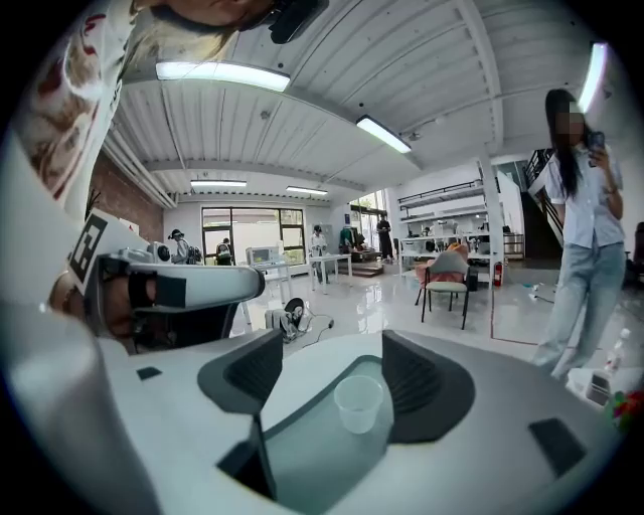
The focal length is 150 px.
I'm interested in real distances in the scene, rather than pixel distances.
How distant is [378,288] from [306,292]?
5.432 feet

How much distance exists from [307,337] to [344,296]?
143.7 centimetres

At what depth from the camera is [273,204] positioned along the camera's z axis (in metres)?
5.265

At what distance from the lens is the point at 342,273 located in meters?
5.234

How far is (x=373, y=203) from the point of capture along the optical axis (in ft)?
19.398

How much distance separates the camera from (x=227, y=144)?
6.659 feet

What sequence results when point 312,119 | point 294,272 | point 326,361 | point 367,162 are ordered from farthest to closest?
point 294,272, point 367,162, point 312,119, point 326,361

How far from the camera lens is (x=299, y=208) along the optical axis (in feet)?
18.843

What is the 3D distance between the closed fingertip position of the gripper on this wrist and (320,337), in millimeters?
1725

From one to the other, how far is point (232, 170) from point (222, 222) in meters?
2.403

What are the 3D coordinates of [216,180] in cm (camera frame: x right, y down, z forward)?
(-234.8, -162.6, 260.9)

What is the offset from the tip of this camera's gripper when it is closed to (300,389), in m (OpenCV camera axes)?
(-0.050, 0.227, 0.150)

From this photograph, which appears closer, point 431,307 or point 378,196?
point 431,307

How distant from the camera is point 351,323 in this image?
72.69 inches

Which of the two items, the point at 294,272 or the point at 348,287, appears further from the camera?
the point at 294,272

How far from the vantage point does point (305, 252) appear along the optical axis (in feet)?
19.640

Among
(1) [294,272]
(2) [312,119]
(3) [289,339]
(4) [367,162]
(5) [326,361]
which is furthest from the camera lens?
(1) [294,272]

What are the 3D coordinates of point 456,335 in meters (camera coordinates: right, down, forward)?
(1.293, 0.789, 1.148)

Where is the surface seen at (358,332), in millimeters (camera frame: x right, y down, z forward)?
(359, 867, 1617)

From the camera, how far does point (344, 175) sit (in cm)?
384.5

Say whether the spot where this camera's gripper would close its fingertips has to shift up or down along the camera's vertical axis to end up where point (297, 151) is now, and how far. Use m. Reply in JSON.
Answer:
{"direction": "up", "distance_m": 2.159}

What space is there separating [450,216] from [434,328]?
2477mm

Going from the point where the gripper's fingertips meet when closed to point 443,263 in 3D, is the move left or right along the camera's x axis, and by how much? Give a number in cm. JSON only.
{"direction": "right", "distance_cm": 145.0}

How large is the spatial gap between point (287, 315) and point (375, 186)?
14.483 feet

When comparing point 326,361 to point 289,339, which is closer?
point 326,361

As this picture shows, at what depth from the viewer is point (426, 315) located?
66.69 inches

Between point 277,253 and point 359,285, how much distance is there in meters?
2.227
